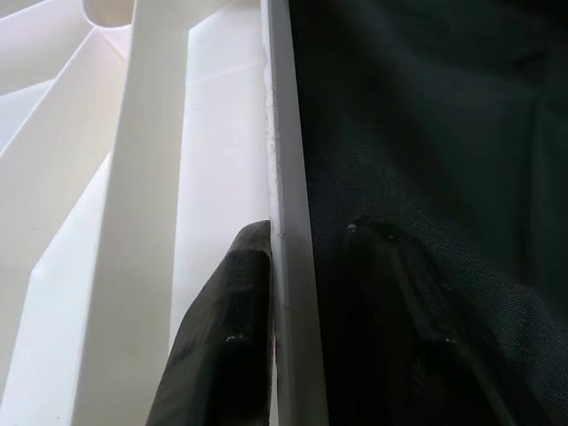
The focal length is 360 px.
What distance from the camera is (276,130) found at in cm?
8.8

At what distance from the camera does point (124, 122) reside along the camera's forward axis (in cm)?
13.2

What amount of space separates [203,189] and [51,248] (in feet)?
0.254

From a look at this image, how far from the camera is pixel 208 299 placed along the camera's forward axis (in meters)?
0.067

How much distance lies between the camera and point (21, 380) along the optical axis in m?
0.140

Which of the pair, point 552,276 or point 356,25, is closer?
point 552,276

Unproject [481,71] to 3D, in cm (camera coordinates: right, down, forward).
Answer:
(7.1, -5.1, 13.3)

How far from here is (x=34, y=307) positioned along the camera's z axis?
15.3 centimetres

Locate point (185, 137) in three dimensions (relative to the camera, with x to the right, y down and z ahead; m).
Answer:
(-0.047, -0.035, 0.168)

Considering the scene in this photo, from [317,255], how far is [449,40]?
3.94 inches

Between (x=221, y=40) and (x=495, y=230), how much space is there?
0.153 meters

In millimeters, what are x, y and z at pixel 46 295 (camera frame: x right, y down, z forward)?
(-103, 36, 154)

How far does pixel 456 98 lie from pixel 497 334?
0.081 meters

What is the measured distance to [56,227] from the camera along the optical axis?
0.546 feet

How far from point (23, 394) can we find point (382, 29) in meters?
0.202

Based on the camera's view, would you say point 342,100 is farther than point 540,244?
Yes

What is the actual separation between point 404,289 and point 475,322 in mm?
12

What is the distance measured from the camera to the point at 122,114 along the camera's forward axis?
0.131m

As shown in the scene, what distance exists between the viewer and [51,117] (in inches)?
6.49

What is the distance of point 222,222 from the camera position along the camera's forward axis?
14.0 cm

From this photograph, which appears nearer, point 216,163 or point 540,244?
point 540,244
